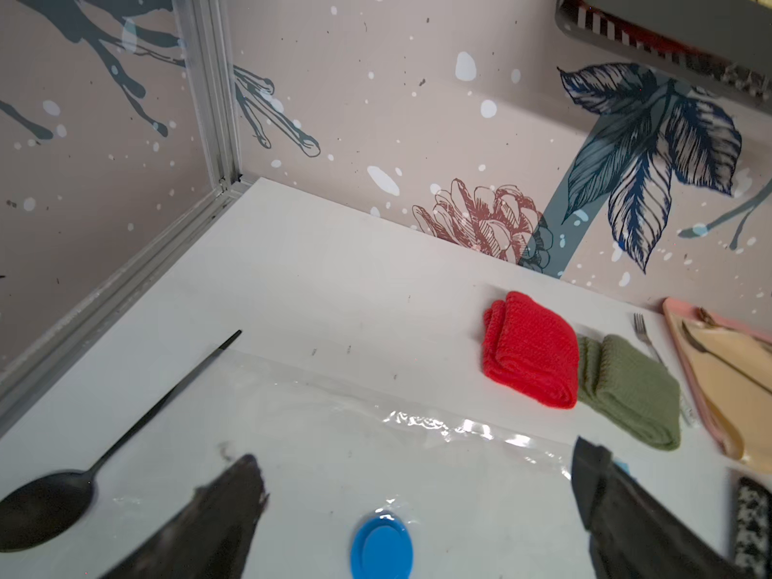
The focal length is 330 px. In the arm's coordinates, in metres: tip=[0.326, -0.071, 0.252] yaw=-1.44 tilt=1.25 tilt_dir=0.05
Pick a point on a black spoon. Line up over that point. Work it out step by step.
Black spoon: at (38, 505)
Spot straight below the gripper: (343, 566)
Error right in the image ≈ -0.224 m
Error up in the image ≈ 0.027 m
Image right, in the arm's axes = (cos(yaw), sin(yaw)) = (cos(-1.44), sin(-1.44)) = (0.130, -0.991)
Image up, in the arm's axes = (-sin(yaw), cos(yaw)) = (0.991, 0.130)
Move = error right * image right + error up * image up = -0.224 * (0.130, -0.991) + 0.027 * (0.991, 0.130) = (-0.002, 0.225) m
Goal = tip + move = (0.326, -0.071) + (-0.002, 0.225) = (0.324, 0.154) m
Length of the move = sqrt((-0.002)^2 + 0.225^2) = 0.225 m
Lined up before the move (within 0.02 m)? 0.225 >= 0.02, so no
